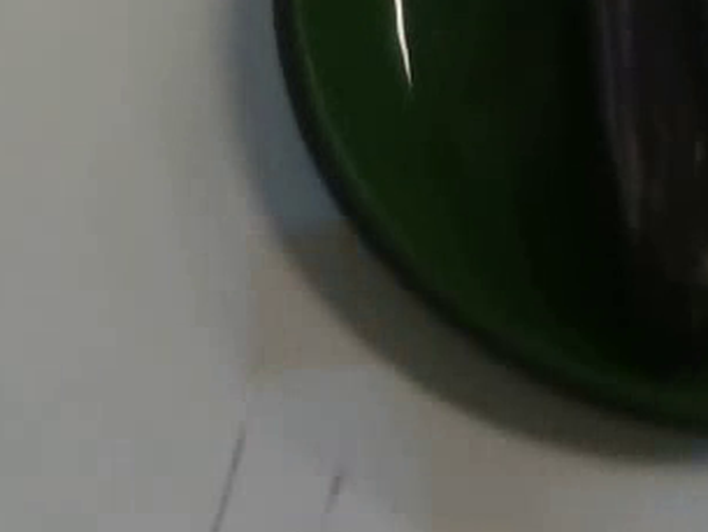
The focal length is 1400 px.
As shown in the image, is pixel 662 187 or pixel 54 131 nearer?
pixel 662 187

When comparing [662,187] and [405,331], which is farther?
[405,331]

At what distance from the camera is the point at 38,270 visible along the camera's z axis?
338 millimetres

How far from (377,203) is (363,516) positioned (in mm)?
71

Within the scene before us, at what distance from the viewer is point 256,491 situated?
318mm

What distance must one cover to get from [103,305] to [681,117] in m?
0.14

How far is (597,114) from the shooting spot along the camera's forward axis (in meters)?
0.31

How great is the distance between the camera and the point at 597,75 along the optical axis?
0.31 metres

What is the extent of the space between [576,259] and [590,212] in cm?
2.4

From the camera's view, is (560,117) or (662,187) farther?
(560,117)

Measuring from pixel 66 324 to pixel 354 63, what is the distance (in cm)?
9.2

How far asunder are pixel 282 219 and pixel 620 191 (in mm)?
86

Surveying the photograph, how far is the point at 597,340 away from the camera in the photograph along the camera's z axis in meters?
0.32

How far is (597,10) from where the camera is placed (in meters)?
0.31

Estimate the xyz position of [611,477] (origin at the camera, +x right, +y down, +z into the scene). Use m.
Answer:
(0.059, 0.048, 0.318)

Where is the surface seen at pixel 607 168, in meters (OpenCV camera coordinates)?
(0.054, -0.021, 0.302)

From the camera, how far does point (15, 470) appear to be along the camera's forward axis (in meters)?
0.32

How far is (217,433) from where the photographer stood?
323mm

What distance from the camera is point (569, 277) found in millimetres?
328

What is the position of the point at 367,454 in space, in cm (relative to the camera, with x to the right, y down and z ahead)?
(0.3, 4.3, 32.1)
